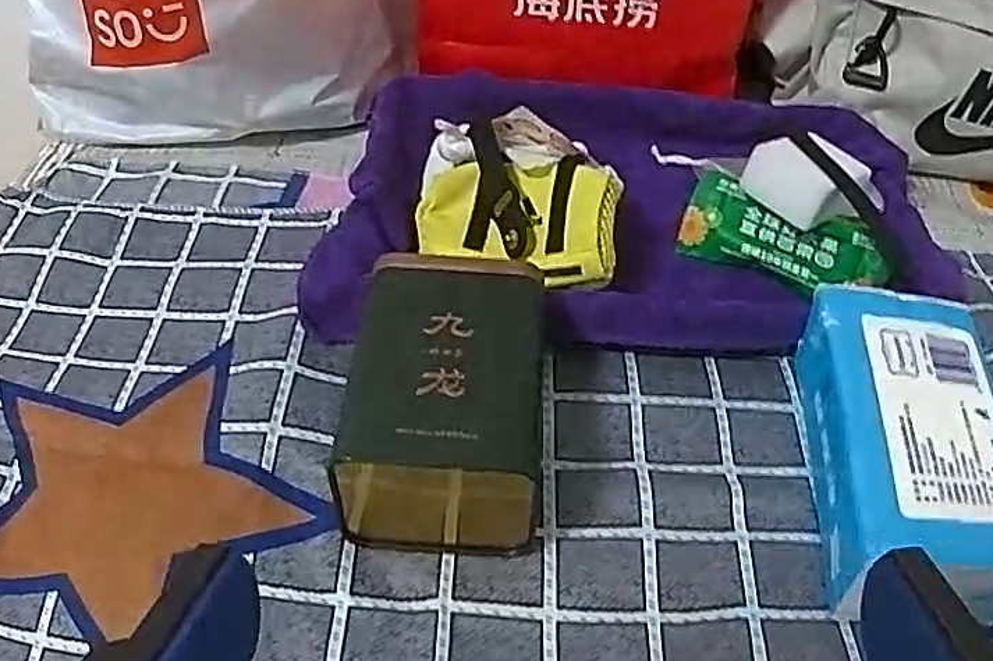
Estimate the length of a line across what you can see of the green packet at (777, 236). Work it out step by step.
Physical size ≈ 12.5 cm
Opposite edges: (686, 206), (887, 273)
Apparent size = √((887 − 686)² + (273 − 206)²) = 212 px
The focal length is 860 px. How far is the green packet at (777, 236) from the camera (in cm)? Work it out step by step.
Distance from the camera = focal length × physical size ÷ apparent size = 860 × 12.5 ÷ 212 = 50.7 cm
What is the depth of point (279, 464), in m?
0.368
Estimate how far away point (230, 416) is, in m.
0.383
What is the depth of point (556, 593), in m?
0.346
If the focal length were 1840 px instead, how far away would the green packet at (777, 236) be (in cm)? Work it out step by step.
Distance from the camera = focal length × physical size ÷ apparent size = 1840 × 12.5 ÷ 212 = 108.5 cm
